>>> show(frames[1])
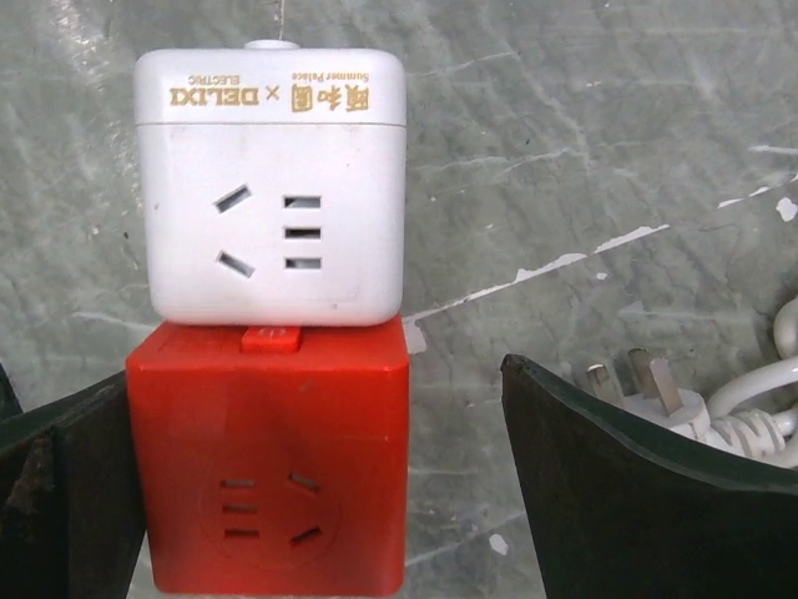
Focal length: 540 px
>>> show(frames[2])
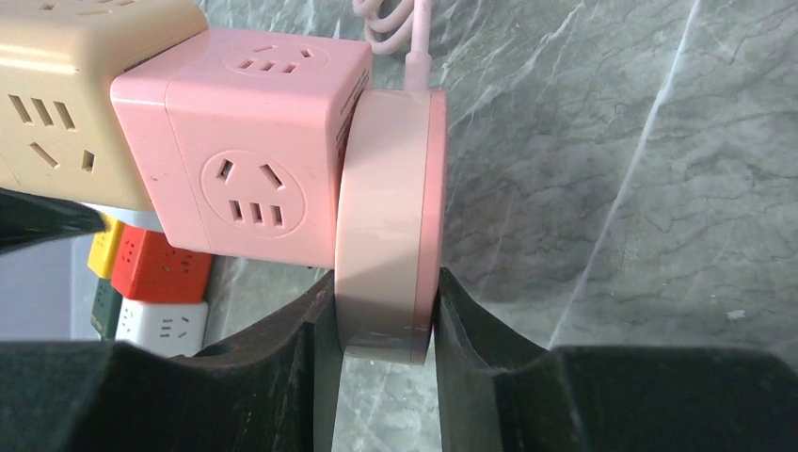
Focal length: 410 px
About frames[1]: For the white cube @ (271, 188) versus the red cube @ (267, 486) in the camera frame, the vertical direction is up.
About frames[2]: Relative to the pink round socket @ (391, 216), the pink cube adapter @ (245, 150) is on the left in the image.
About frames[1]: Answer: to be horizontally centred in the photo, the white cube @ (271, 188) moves right.
